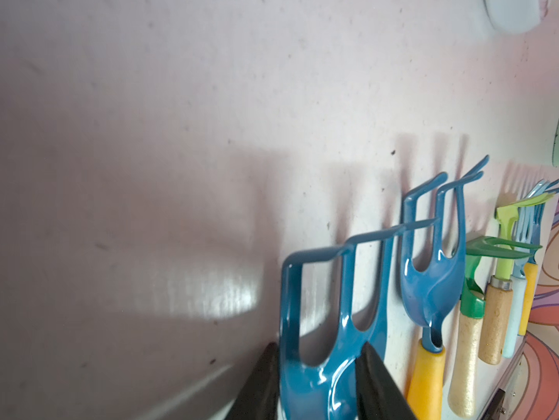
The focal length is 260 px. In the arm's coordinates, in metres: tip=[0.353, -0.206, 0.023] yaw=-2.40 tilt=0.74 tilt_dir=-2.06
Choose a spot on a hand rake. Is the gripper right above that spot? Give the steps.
Hand rake: at (308, 382)
Spot straight below the gripper: (302, 345)
Error right in the image ≈ 0.001 m
Error up in the image ≈ -0.015 m
Image right, in the arm's axes = (cos(yaw), sin(yaw)) = (cos(-2.40), sin(-2.40)) = (-0.737, -0.675)
Image up, in the arm's axes = (-sin(yaw), cos(yaw)) = (0.675, -0.737)
Move = error right × image right + error up × image up = 0.001 × (-0.737, -0.675) + (-0.015) × (0.675, -0.737) = (-0.011, 0.010) m
Target = tip + move = (0.353, -0.206) + (-0.011, 0.010) = (0.342, -0.196) m
Length of the move = √((-0.011)² + 0.010²) = 0.015 m
Lined up (within 0.02 m)? 0.015 < 0.02, so yes
